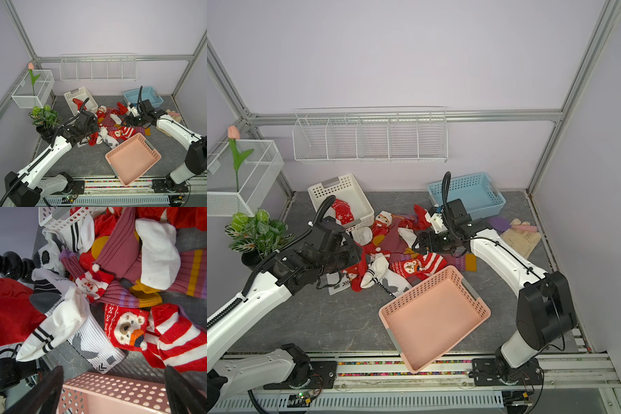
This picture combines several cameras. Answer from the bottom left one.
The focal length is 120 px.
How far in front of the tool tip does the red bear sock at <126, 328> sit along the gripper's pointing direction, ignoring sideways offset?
11.8 centimeters.
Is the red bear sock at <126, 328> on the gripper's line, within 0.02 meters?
No.
